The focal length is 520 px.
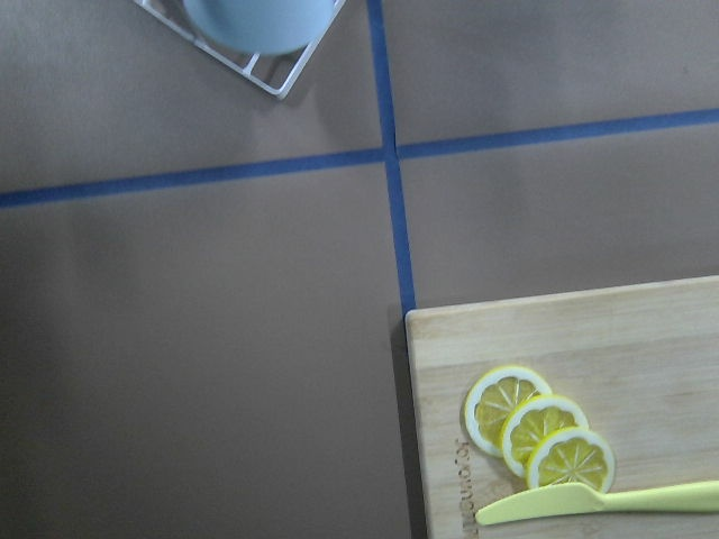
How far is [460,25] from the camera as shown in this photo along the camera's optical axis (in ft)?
1.176

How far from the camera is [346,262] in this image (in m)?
0.359

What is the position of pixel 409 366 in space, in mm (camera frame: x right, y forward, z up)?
(34, 355, -64)

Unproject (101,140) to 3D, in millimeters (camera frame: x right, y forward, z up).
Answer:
(-176, 356, 90)

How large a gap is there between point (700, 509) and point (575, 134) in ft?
0.875

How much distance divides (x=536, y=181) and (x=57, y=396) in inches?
14.18

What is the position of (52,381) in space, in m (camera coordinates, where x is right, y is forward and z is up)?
(-0.211, 0.357, -0.074)

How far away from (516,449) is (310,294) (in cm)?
17.1

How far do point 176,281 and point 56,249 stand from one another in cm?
8.5

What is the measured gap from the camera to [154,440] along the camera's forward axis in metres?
0.358

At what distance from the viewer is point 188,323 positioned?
35.8 centimetres

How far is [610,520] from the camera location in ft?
1.149

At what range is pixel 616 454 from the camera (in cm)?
34.9

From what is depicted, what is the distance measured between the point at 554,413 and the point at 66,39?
0.413m

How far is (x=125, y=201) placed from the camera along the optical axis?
35.7 cm

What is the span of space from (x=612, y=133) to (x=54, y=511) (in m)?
0.464

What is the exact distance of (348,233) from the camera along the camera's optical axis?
0.359m

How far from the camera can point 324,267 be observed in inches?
14.12
